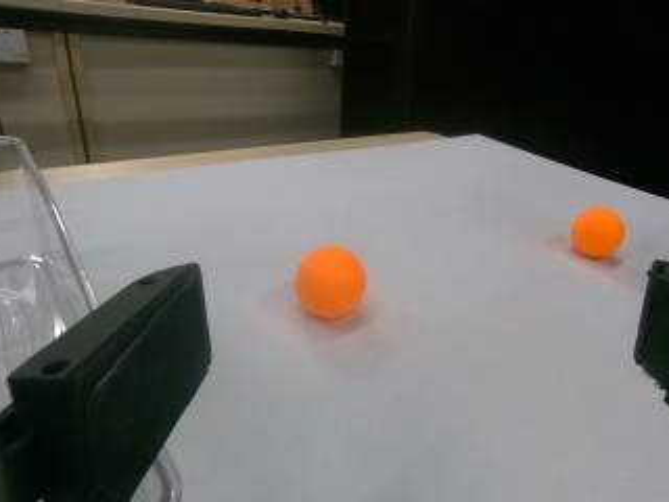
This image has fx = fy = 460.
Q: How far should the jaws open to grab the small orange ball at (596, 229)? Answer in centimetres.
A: Just about 4.0 centimetres.
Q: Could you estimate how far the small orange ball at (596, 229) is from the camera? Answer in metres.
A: The camera is 0.354 metres from the small orange ball at (596, 229).
